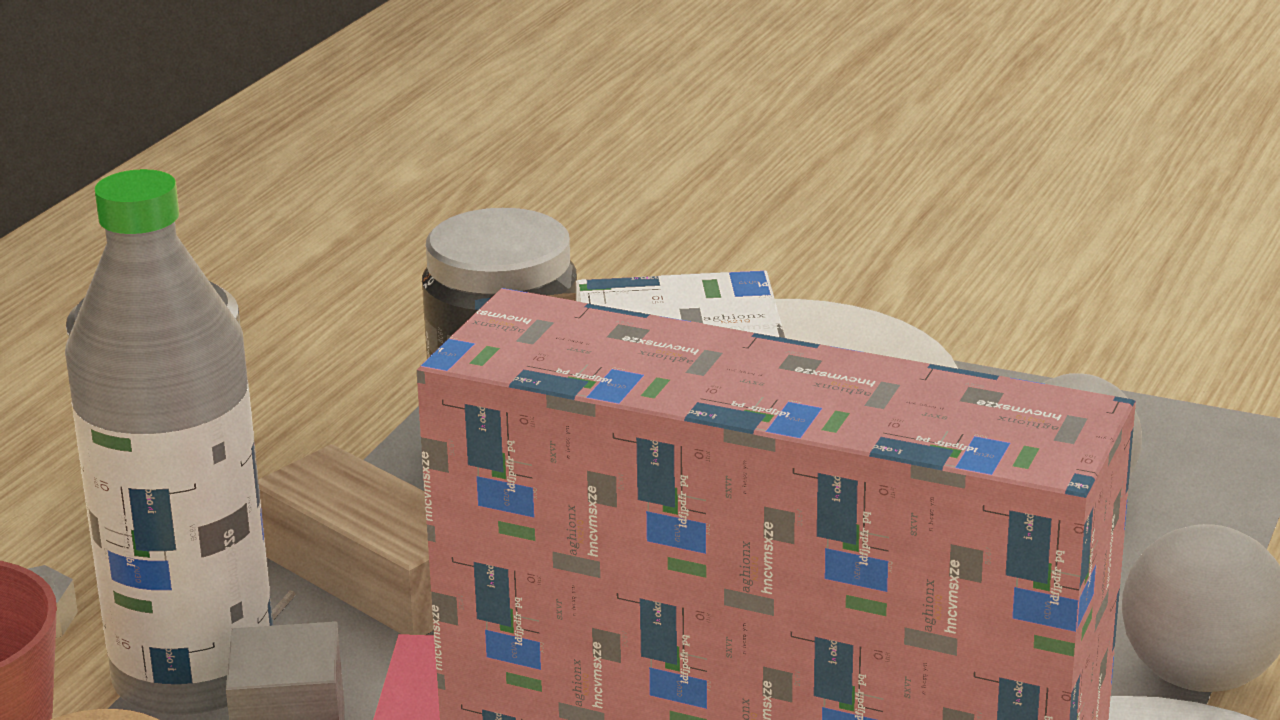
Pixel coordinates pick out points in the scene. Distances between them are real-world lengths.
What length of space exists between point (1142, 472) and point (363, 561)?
0.367 m

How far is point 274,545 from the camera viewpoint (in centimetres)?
110.6

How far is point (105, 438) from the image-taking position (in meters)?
0.958

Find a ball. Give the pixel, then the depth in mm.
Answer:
[1204, 608], 977 mm

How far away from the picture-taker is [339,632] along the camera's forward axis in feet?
3.490

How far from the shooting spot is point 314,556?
108.6cm

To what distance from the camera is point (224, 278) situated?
1.368 meters

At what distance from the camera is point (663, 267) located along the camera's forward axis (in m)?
1.371

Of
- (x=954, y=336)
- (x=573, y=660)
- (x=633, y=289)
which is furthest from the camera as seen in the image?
(x=954, y=336)

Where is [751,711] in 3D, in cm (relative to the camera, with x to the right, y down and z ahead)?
(3.1, 9.7, 69.2)

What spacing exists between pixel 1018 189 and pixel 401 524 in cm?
52.8

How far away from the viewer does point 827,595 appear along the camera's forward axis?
66.5 cm

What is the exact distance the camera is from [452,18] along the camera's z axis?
5.640 ft

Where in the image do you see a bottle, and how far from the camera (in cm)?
(165, 456), 95.8 cm

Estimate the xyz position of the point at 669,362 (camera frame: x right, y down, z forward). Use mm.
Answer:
(8, 1, 685)

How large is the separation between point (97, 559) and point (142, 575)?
2.6cm

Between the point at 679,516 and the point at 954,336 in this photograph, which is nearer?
the point at 679,516

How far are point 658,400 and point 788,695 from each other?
0.090 metres

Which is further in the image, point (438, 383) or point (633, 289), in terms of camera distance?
point (633, 289)
